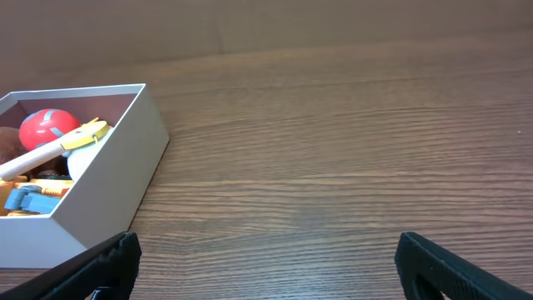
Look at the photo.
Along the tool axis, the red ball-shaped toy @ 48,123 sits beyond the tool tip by two hundred six millimetres.
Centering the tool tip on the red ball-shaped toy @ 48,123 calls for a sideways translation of two hundred thirty-nine millimetres to the left.
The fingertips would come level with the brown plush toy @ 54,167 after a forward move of one hundred eighty-one millimetres.
